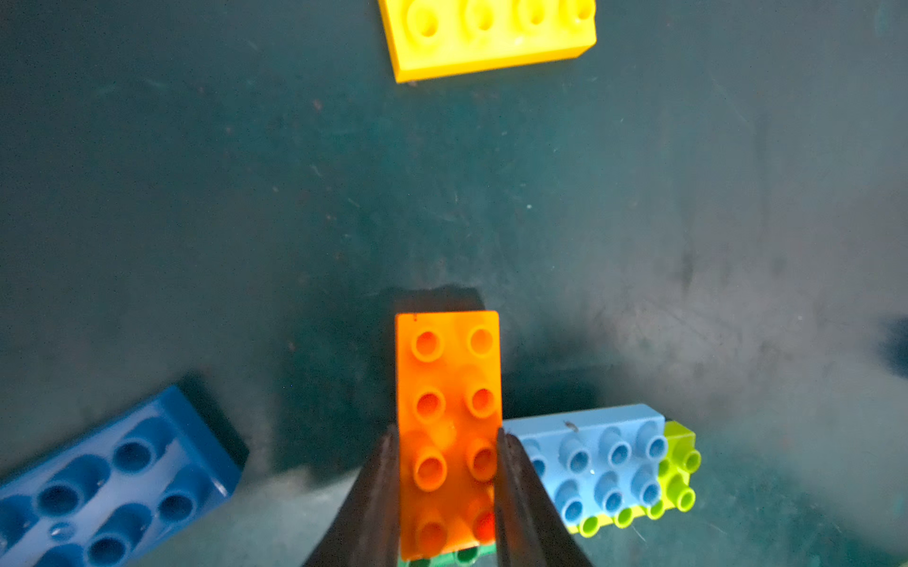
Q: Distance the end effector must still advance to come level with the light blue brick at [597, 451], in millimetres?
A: 5mm
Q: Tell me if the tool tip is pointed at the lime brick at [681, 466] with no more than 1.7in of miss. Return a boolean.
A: false
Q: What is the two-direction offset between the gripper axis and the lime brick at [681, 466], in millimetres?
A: right 86mm, down 24mm
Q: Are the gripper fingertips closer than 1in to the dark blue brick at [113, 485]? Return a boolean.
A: false
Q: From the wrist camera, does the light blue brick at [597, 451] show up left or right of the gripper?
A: right
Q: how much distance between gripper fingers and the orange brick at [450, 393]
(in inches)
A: 0.8in
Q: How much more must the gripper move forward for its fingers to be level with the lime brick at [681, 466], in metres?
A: 0.013m
